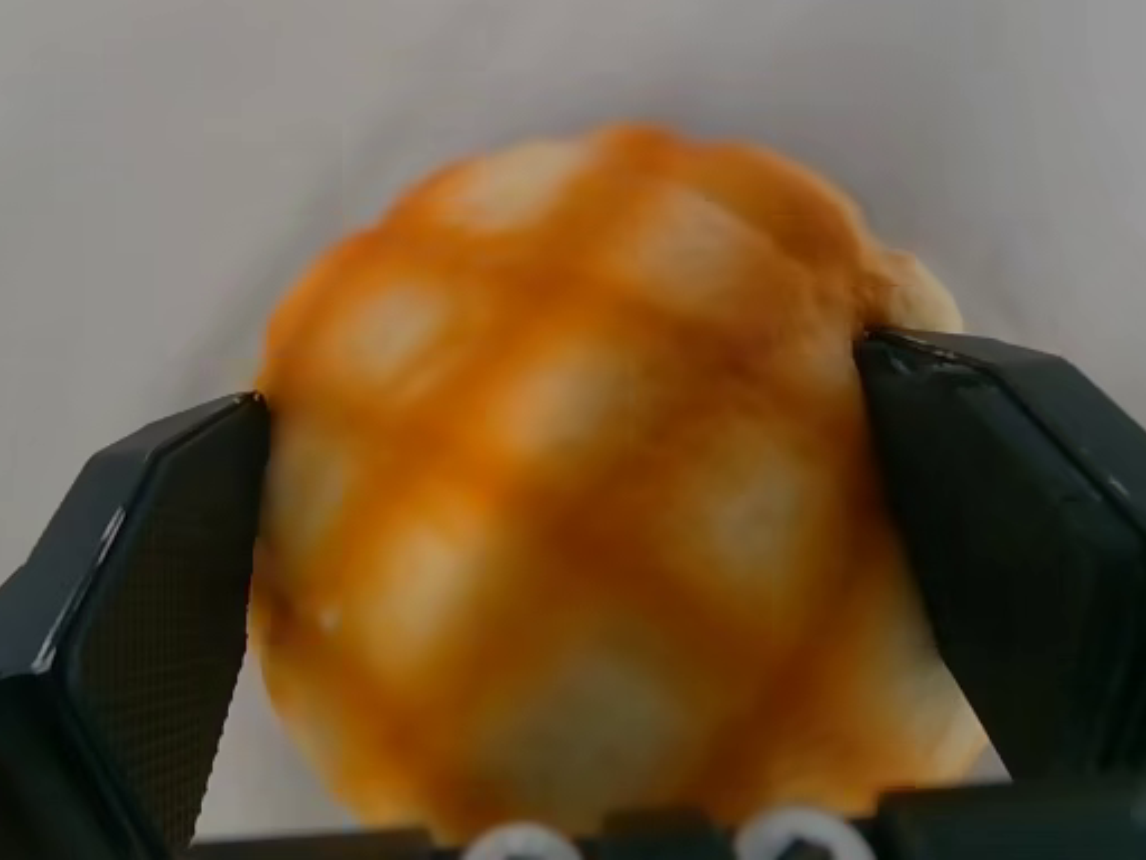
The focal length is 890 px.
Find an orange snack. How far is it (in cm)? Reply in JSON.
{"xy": [583, 574], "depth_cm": 7.3}
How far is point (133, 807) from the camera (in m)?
0.064
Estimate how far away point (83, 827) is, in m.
0.062
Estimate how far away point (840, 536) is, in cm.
8.0
